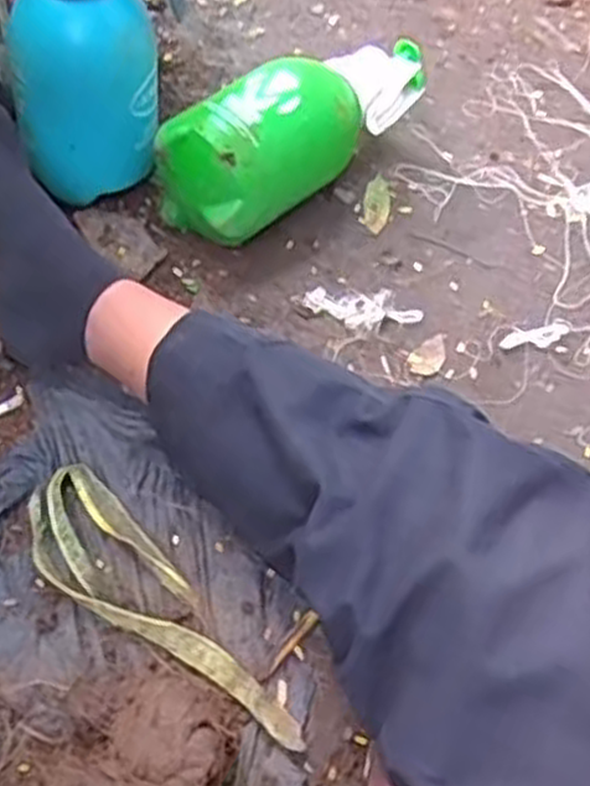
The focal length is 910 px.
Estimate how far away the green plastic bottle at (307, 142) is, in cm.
88.0
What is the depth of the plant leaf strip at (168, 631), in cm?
64.2
